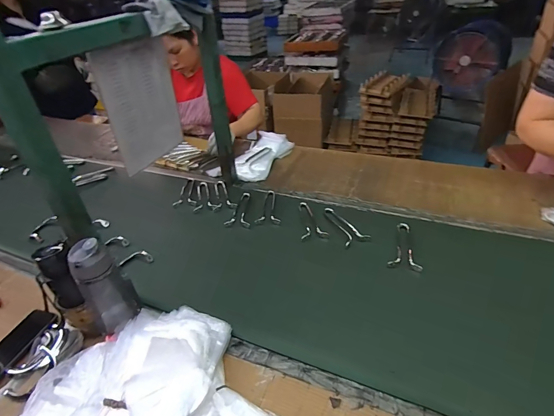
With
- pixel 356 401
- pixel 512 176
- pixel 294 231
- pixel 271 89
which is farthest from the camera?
pixel 271 89

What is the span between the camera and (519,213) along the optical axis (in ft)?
3.047

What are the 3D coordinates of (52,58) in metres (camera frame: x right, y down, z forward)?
(-0.354, -0.236, 0.514)

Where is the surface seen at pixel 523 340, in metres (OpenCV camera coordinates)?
(0.402, 0.216, 0.570)

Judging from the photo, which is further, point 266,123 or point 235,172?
point 266,123

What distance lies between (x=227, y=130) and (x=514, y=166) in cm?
141.8

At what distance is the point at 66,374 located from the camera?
0.533 metres

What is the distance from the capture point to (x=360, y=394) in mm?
576

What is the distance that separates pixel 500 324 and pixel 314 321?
313 mm

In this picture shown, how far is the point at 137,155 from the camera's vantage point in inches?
29.83

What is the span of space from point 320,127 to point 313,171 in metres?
1.638

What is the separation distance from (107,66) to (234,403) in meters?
0.631

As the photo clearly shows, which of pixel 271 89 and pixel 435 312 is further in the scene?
pixel 271 89

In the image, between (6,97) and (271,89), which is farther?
(271,89)

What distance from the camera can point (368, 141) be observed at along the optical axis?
266.2cm

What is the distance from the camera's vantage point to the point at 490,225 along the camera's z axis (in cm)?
89.5

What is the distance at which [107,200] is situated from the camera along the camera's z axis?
3.519 feet

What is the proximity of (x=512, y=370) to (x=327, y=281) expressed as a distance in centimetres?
32.5

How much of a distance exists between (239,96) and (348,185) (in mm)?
676

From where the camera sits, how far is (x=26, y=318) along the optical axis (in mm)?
736

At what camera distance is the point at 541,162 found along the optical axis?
45.22 inches

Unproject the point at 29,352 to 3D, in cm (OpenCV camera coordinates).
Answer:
(-51.0, 29.6, 66.6)

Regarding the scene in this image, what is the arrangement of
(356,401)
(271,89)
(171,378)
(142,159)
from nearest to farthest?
(171,378)
(356,401)
(142,159)
(271,89)
